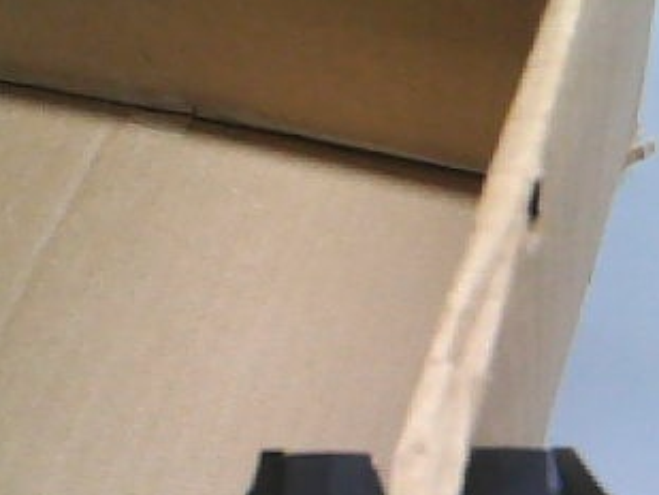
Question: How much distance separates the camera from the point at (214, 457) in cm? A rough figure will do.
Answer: 30

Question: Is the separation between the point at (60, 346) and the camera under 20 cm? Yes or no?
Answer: No

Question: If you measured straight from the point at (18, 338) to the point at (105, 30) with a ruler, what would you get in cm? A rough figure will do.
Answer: 10

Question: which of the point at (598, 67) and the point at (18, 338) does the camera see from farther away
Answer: point at (18, 338)

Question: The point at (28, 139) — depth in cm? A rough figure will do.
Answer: 37

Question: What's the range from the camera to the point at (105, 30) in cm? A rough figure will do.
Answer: 35

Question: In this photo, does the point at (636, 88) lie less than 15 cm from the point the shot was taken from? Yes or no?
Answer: No

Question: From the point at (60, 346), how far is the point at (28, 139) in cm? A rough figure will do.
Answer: 8

